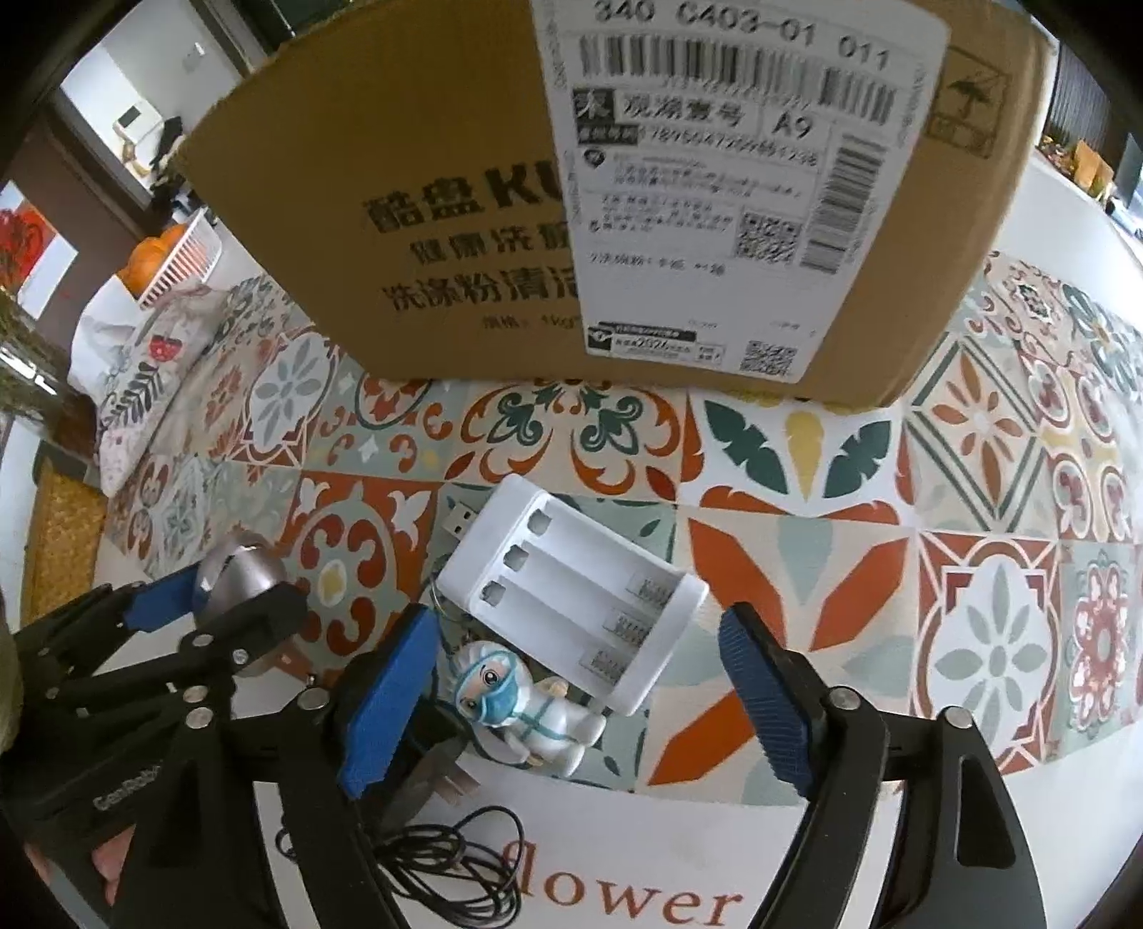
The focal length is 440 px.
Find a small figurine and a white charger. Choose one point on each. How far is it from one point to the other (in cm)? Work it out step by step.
Small figurine: at (541, 727), depth ≈ 11.8 cm
White charger: at (601, 611), depth ≈ 13.4 cm
Gap in the image plane ≈ 3.8 cm
Depth gap = 13.4 - 11.8 = 1.6 cm
Straight-line distance = √(gap in the image plane² + depth gap²) = √(3.8² + 1.6²) = 4.1 cm
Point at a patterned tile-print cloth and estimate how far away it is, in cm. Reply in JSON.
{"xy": [946, 547], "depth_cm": 12.0}
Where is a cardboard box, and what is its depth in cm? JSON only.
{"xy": [323, 162], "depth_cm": 7.8}
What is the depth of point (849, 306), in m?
0.097
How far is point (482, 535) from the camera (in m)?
0.137
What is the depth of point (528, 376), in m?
0.171
